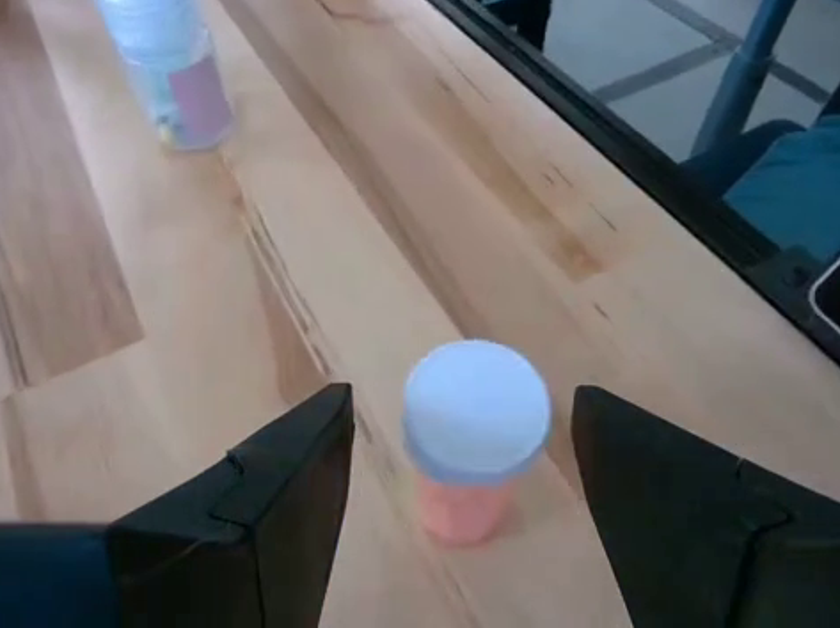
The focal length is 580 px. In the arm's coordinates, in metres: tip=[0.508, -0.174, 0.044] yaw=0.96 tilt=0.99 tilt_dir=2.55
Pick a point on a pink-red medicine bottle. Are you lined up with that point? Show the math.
Pink-red medicine bottle: at (469, 455)
Spot straight below the gripper: (474, 413)
Error right in the image ~ -0.002 m
Error up in the image ~ -0.013 m
Image right, in the arm's axes = (cos(yaw), sin(yaw)) = (cos(0.96), sin(0.96)) = (0.574, 0.819)
Image up, in the arm's axes = (-sin(yaw), cos(yaw)) = (-0.819, 0.574)
Move = error right * image right + error up * image up = -0.002 * (0.574, 0.819) + (-0.013) * (-0.819, 0.574) = (0.009, -0.009) m
Goal = tip + move = (0.508, -0.174) + (0.009, -0.009) = (0.517, -0.183) m
Distance to move = sqrt(0.009**2 + (-0.009)**2) = 0.013 m
Lined up (within 0.02 m)? 0.013 < 0.02, so yes
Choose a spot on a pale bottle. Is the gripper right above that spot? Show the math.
Pale bottle: at (176, 70)
Spot straight below the gripper: (474, 413)
Error right in the image ~ -0.096 m
Error up in the image ~ 0.141 m
Image right, in the arm's axes = (cos(yaw), sin(yaw)) = (cos(0.96), sin(0.96)) = (0.574, 0.819)
Image up, in the arm's axes = (-sin(yaw), cos(yaw)) = (-0.819, 0.574)
Move = error right * image right + error up * image up = -0.096 * (0.574, 0.819) + 0.141 * (-0.819, 0.574) = (-0.171, 0.002) m
Goal = tip + move = (0.508, -0.174) + (-0.171, 0.002) = (0.337, -0.172) m
Distance to move = sqrt((-0.171)**2 + 0.002**2) = 0.171 m
Lined up (within 0.02 m)? 0.171 >= 0.02, so no
